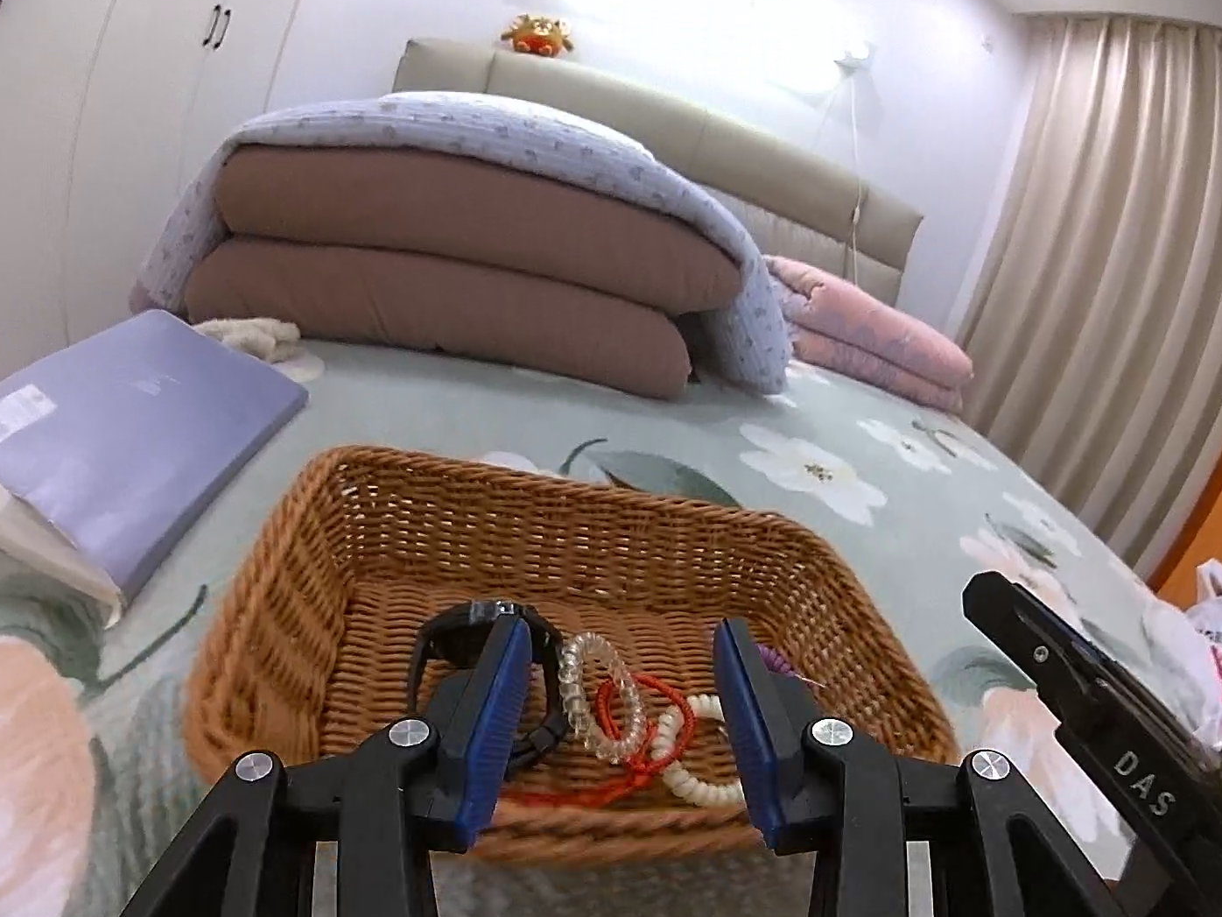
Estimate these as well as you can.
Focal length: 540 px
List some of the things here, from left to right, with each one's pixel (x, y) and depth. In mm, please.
- brown wicker basket: [305, 656], 178 mm
- folded brown quilt: [408, 299], 506 mm
- folded brown quilt: [453, 207], 482 mm
- black watch: [456, 636], 188 mm
- red plush toy: [541, 36], 1211 mm
- white bead bracelet: [575, 703], 179 mm
- red string bracelet: [641, 770], 189 mm
- white bead bracelet: [681, 783], 191 mm
- folded pink blanket: [811, 347], 1231 mm
- folded pink blanket: [820, 302], 1174 mm

